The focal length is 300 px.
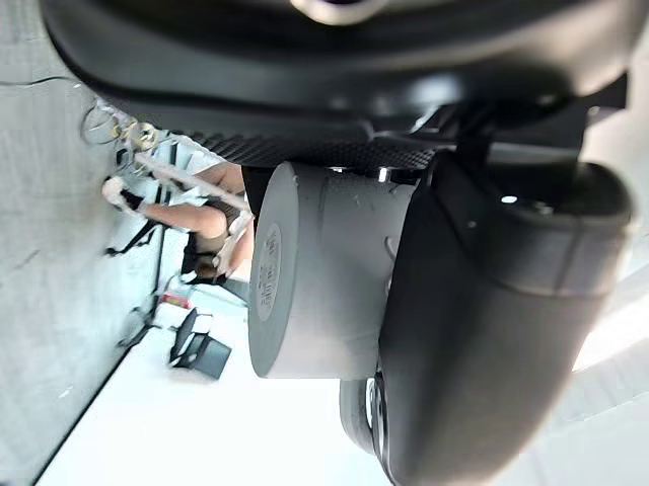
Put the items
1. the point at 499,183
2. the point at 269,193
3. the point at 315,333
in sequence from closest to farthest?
1. the point at 499,183
2. the point at 315,333
3. the point at 269,193

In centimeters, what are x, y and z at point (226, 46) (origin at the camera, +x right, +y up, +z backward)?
(-1.5, 2.9, -4.2)

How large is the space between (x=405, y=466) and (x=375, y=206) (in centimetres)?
5.9

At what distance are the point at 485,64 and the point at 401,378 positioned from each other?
5.7 centimetres

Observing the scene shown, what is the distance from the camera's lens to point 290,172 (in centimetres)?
7.8

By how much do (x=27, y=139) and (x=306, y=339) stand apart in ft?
5.081

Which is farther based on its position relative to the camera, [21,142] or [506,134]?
[21,142]

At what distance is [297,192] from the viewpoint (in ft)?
0.238

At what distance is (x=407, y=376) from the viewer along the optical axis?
0.062m

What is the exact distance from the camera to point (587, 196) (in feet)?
0.151

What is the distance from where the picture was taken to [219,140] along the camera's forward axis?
67 millimetres

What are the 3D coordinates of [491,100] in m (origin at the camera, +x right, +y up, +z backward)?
(0.023, 0.024, -0.047)

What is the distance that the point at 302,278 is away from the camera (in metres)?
0.068

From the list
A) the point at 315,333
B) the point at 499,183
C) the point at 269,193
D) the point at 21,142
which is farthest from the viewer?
the point at 21,142

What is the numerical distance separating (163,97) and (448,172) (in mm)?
48

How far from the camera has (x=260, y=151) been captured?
0.077m

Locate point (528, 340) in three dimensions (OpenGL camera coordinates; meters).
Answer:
(0.030, -0.013, -0.049)

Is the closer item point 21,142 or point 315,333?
point 315,333

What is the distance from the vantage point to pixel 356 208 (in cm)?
7.5

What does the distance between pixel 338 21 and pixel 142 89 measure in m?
0.033

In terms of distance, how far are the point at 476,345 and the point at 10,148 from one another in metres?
1.537

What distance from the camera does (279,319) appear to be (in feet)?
0.240

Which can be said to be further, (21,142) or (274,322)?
(21,142)
